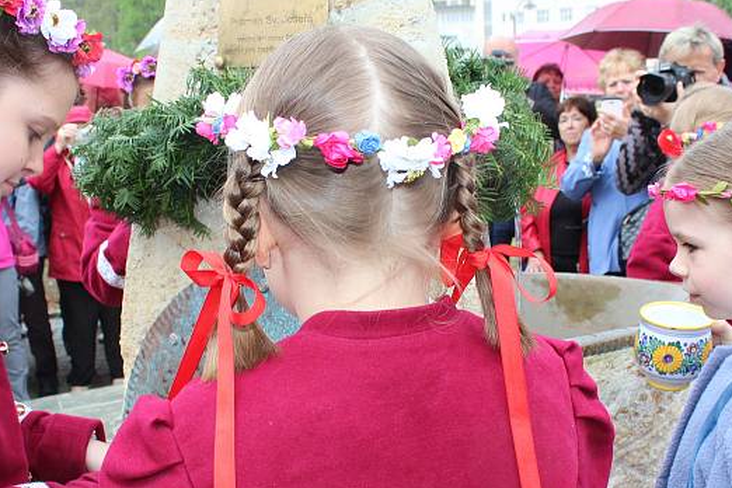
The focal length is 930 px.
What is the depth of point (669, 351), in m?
2.104
